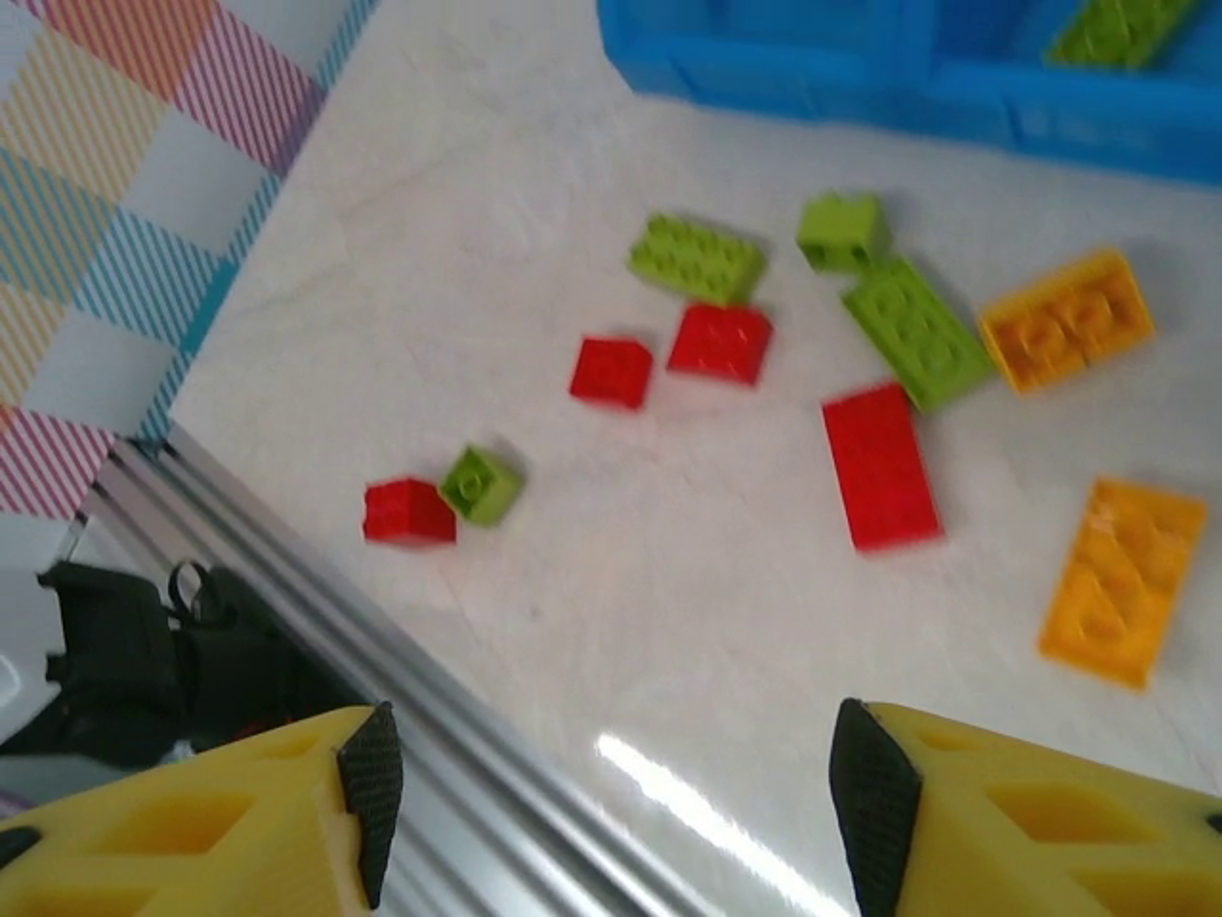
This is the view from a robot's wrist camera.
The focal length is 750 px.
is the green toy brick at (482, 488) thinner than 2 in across yes
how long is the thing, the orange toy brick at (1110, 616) Estimated 2.4 in.
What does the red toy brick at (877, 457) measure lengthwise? 2.4 in.
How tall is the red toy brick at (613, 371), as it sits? Its top is 0.9 in up.
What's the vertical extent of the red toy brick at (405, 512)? It stands 1.6 in high.
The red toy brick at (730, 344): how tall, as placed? It stands 0.7 in high.
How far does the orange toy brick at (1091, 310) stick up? It stands 1.3 in high.
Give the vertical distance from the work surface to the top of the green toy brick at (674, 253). Its top is 0.9 in up.
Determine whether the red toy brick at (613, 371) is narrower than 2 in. yes
